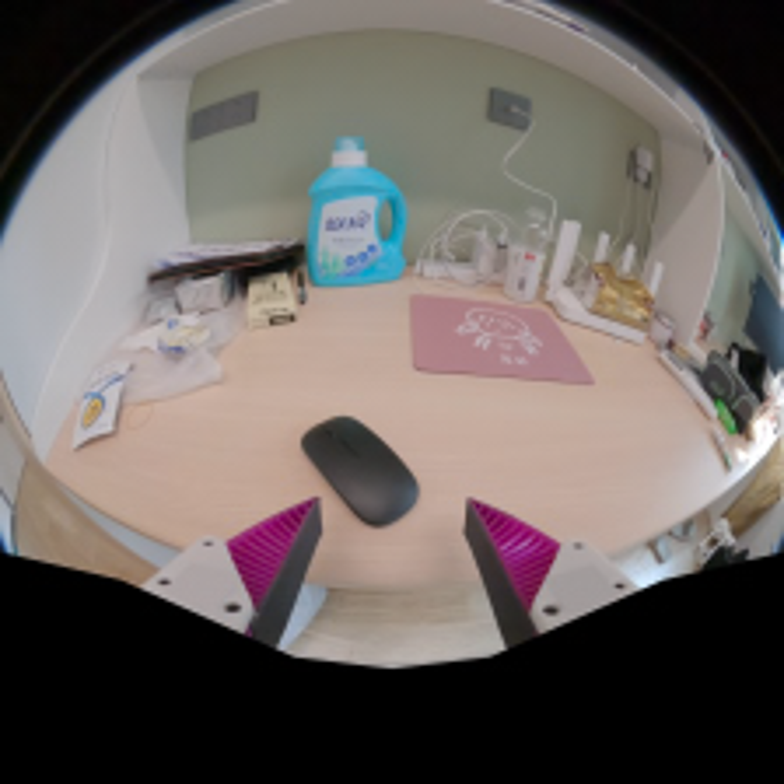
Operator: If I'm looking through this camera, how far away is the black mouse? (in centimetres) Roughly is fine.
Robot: 22 cm.
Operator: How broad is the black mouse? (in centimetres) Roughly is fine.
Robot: 5 cm.
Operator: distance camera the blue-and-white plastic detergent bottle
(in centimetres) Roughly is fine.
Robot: 47 cm.
